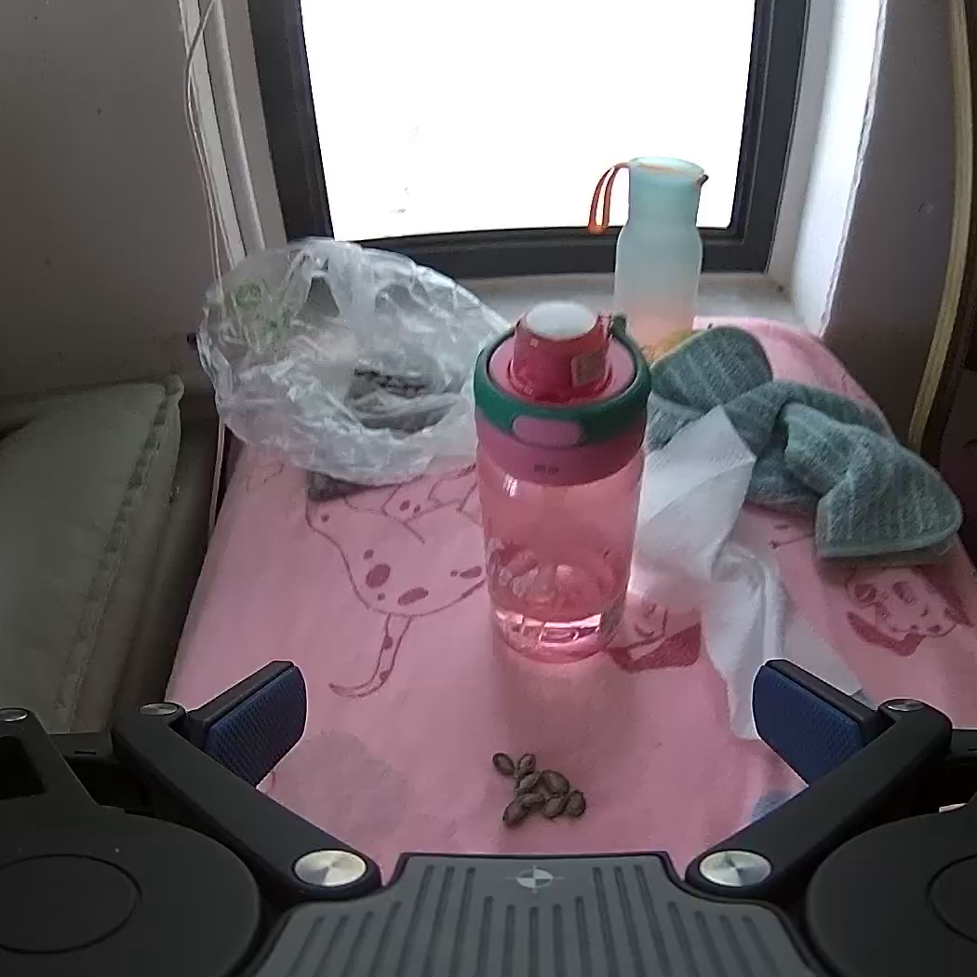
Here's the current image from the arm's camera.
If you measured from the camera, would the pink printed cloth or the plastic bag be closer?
pink printed cloth
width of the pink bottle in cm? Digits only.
6.9
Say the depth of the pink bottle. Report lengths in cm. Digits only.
26.4
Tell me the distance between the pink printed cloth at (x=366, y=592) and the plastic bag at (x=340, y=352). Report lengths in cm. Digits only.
18.9
